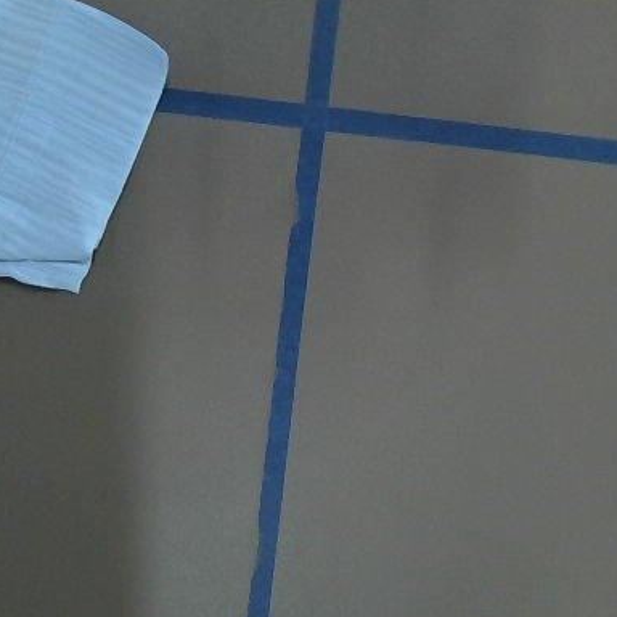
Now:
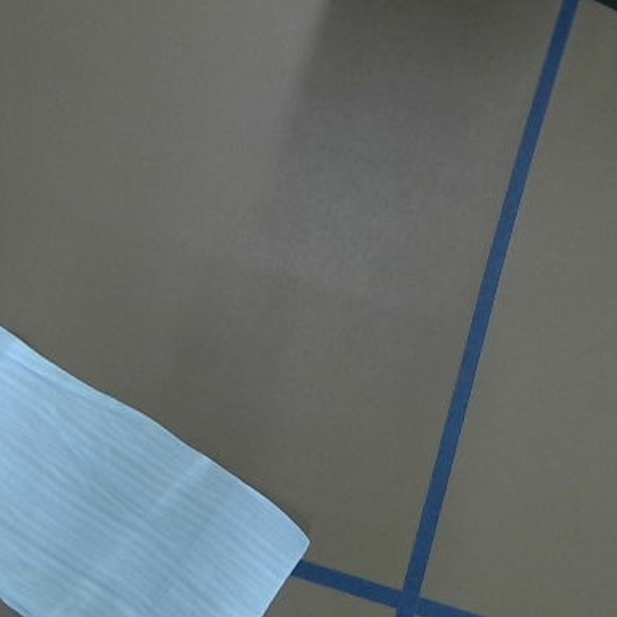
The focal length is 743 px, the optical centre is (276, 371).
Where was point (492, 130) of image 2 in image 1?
out of view
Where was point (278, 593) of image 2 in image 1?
[149, 136]
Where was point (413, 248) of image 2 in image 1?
out of view
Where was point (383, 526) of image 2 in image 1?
[265, 21]
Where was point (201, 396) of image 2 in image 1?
out of view
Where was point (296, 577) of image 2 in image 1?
[164, 111]
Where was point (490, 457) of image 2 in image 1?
out of view
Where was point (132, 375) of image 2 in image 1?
out of view
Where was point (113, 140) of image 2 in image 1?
out of view
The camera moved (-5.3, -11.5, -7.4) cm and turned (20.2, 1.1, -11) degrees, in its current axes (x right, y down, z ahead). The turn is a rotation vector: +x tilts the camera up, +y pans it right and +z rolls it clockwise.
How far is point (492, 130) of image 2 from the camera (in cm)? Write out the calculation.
Same point in image 1: out of view, so can't triangulate
Estimated depth ≈ 46.9 cm
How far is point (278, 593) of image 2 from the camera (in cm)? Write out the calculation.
Same point in image 1: (149, 136)
Lens distortion: small
Corrected for the turn = (149, 136) rotated by (-20.2, -1.1, 11) degrees = (162, 384)
Parallax in y = 384 - 593 = -209 px
Pixels from centre = 384 - 371 = 13 px
Depth = (focal length · move down - pixels from centre · move ahead) / parallax = (743 · (-11.5) - 13 · (-7.4)) / (-209) = (-8544.5 - (-96.2)) / (-209) = -8448.3 / (-209) = 40.4 cm
